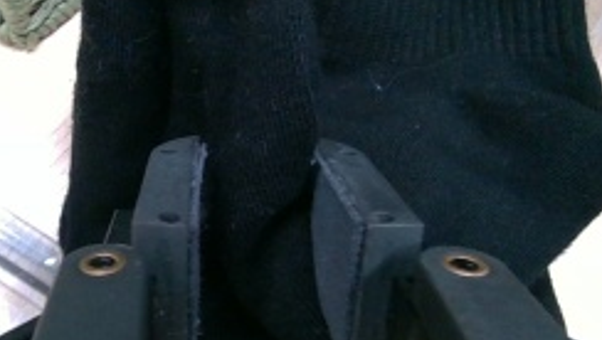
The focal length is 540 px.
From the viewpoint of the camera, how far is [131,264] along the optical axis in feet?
0.226

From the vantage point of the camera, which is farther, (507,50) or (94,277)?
(507,50)

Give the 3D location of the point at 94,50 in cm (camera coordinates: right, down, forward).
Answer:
(-3.6, -2.1, 9.0)

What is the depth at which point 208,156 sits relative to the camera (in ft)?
0.330

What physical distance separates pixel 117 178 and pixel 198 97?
0.076 ft

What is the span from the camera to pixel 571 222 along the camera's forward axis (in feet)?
0.399

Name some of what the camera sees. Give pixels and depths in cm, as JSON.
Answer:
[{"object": "sock", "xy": [435, 75], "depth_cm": 15.2}]

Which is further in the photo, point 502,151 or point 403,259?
point 502,151

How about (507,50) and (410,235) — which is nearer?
(410,235)

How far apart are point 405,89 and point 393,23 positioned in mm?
20

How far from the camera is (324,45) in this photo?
15.2 cm

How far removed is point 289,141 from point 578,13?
104 mm

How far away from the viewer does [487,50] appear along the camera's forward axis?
0.157 meters

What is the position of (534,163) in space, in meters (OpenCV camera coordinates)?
(0.051, -0.001, 0.130)

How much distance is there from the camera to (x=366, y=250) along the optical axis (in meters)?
0.081

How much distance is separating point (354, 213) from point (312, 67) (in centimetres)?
2.9

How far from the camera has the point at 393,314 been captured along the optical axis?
0.270 feet

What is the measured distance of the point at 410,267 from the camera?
0.083 meters
